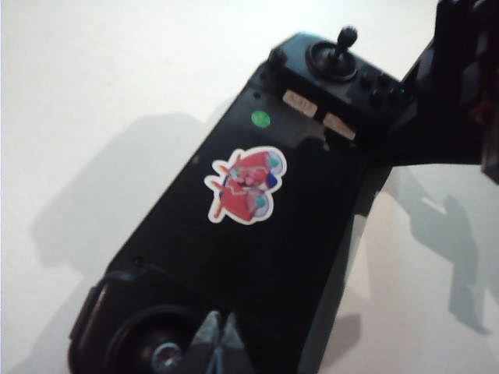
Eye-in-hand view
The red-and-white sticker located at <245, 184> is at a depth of 16.1 centimetres.
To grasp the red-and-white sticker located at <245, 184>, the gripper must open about 3.5 centimetres.
